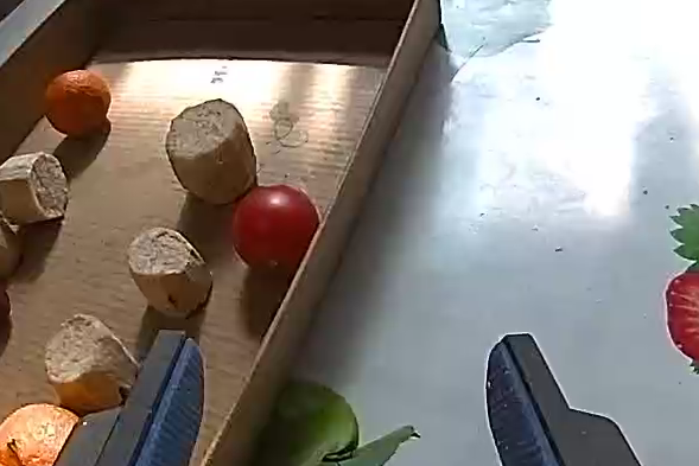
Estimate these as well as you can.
Prompt: nearer the camera? the shallow cardboard tray at (315, 44) or the red tomato at (275, 221)
Reply in plain English.
Response: Depth-wise, of the shallow cardboard tray at (315, 44) and the red tomato at (275, 221), the nearer is the red tomato.

Prompt: the red tomato at (275, 221), width
I need it in centimeters. Reply in plain English.
Response: To grasp the red tomato at (275, 221), the gripper must open about 2.8 centimetres.

Prompt: At what distance from the camera does the orange at (77, 97) appear in centimeters? Reply in plain English.
Response: The z-distance from the camera to the orange at (77, 97) is 31.5 centimetres.

